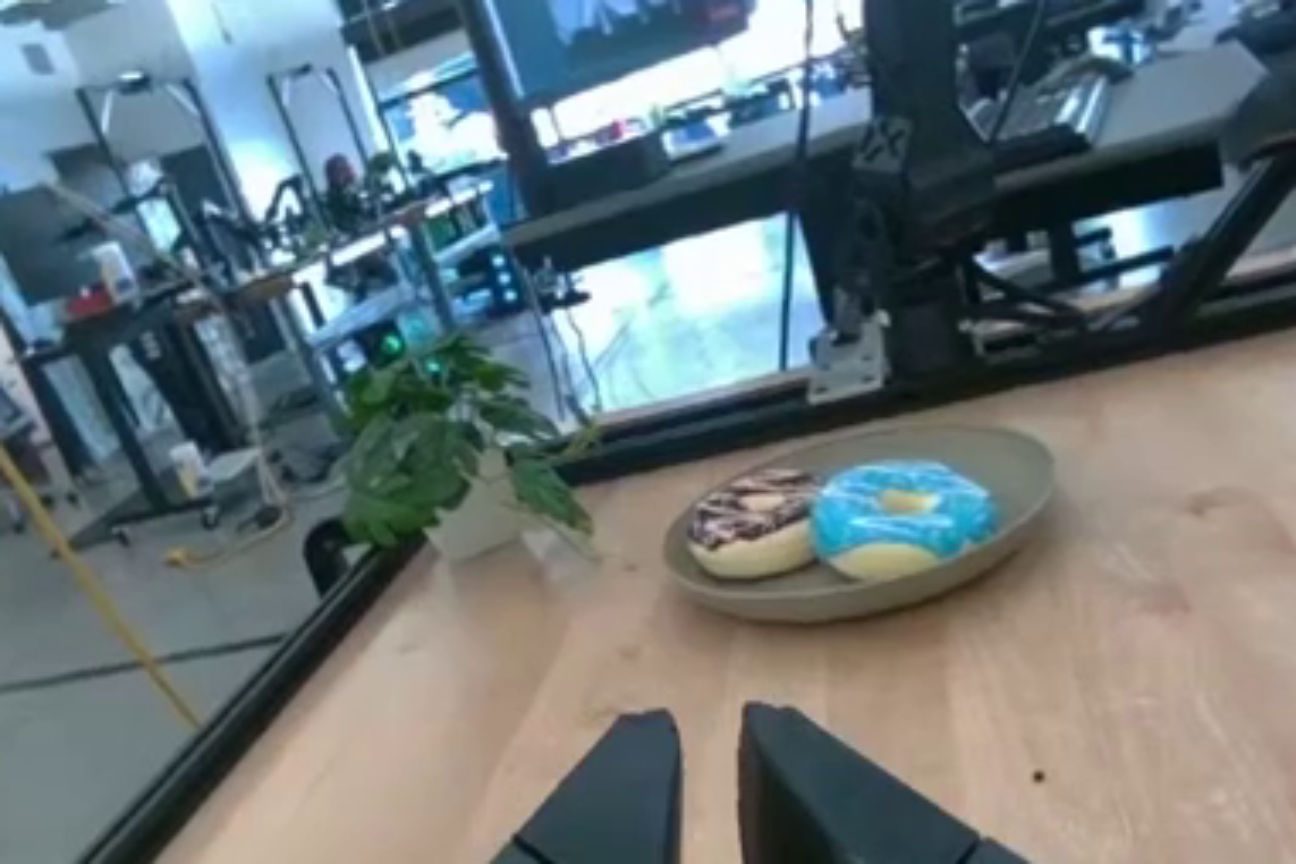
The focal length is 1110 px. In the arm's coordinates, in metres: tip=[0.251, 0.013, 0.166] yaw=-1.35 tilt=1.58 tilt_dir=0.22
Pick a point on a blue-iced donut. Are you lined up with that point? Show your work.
Blue-iced donut: pixel (899, 515)
Going straight down, the gripper lands: below the picture
Offset right in the picture ~ 0.092 m
Offset up in the picture ~ 0.376 m
Picture right, in the arm's axes = (cos(yaw), sin(yaw)) = (cos(-1.35), sin(-1.35)) = (0.219, -0.976)
Picture up, in the arm's axes = (-sin(yaw), cos(yaw)) = (0.976, 0.219)
Move = offset right * picture right + offset up * picture up = 0.092 * (0.219, -0.976) + 0.376 * (0.976, 0.219) = (0.387, -0.007) m
Goal = tip + move = (0.251, 0.013) + (0.387, -0.007) = (0.638, 0.006) m
Distance to move = sqrt(0.387**2 + (-0.007)**2) = 0.387 m
Lined up (within 0.02 m)? 0.387 >= 0.02, so no
